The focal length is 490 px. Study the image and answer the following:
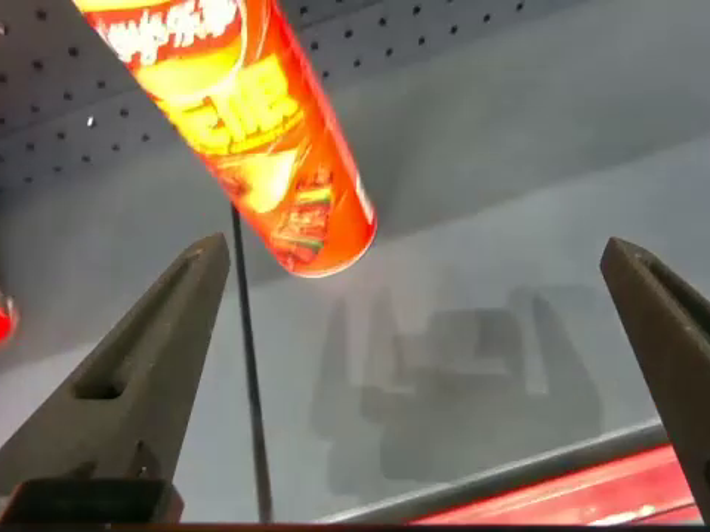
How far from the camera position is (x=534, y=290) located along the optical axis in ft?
0.811

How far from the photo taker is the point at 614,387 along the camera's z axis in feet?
0.691

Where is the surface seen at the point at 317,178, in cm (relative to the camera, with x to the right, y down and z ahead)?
(-1.7, -4.1, 22.9)

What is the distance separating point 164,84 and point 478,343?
0.178m

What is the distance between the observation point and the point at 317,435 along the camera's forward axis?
9.35 inches

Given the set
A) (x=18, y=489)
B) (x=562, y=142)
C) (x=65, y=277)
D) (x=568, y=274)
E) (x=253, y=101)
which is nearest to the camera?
(x=18, y=489)

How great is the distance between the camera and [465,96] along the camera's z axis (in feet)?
1.098

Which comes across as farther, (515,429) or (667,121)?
(667,121)

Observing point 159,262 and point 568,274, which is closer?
point 568,274

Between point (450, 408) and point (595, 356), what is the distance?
0.238 ft

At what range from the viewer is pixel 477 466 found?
21.0 cm

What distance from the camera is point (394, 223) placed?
293 millimetres

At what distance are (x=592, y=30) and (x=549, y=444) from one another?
293 millimetres

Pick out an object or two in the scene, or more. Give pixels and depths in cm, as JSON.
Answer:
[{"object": "red can", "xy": [258, 133], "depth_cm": 19.9}]

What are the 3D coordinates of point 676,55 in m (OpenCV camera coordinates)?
(0.211, -0.138, 0.305)

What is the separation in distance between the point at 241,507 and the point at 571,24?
1.240 feet

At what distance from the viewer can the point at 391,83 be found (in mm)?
361

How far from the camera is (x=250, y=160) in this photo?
208 mm
